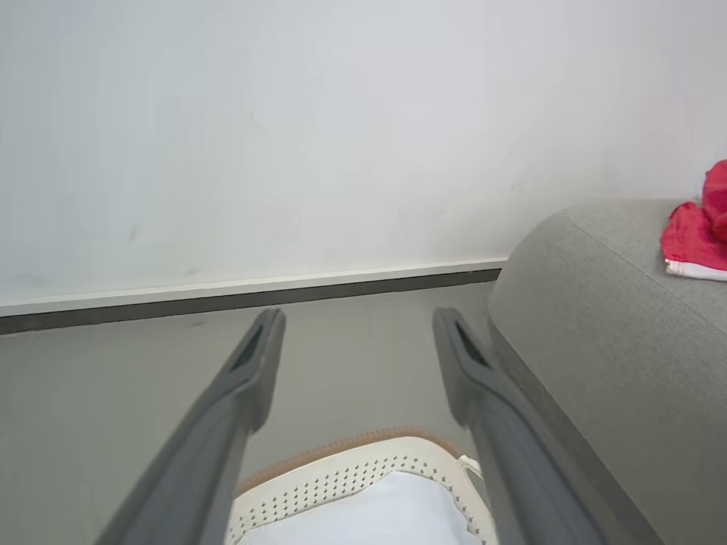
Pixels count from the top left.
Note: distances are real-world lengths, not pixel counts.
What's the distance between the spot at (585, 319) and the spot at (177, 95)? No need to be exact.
25 inches
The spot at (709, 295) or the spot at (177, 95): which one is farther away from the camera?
The spot at (177, 95)
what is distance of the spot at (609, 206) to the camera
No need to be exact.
23 inches
